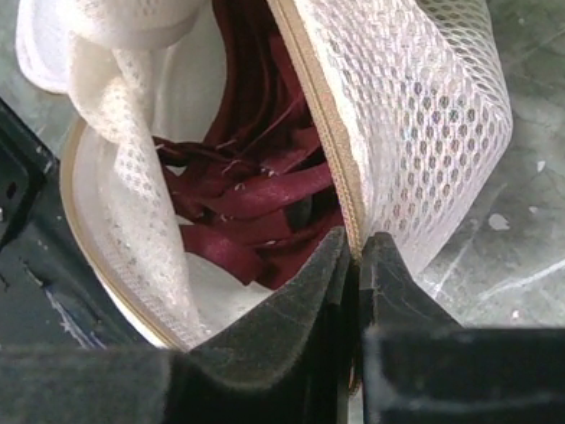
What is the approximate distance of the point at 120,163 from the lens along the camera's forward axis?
225 mm

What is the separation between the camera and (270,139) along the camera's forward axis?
26.1cm

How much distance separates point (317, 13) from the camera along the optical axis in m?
0.143

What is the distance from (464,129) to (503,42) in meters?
0.108

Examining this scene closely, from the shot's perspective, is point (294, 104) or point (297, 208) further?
point (294, 104)

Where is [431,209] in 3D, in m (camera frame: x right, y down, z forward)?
(0.036, 0.000, 0.150)

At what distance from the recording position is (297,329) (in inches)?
3.48

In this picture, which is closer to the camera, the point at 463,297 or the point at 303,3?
the point at 303,3

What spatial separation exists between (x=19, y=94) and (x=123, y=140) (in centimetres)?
20.9

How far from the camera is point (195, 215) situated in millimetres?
250

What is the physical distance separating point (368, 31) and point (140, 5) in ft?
0.344

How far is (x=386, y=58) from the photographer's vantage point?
5.68 inches

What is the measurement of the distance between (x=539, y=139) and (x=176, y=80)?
0.476 ft

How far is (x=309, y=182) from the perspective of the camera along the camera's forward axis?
22.8cm

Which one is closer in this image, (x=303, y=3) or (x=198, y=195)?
(x=303, y=3)

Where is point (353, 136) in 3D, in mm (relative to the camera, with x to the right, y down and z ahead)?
(15, -16, 131)

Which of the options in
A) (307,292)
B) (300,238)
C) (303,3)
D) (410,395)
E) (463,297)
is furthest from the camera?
(463,297)

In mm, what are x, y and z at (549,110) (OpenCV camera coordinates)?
(105, -40, 231)

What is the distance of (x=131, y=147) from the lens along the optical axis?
0.224 metres

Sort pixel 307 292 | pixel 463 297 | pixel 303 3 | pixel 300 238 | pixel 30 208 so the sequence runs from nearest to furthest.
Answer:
pixel 307 292, pixel 303 3, pixel 300 238, pixel 463 297, pixel 30 208

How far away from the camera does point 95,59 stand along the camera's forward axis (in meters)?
0.226

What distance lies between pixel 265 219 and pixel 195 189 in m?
0.033
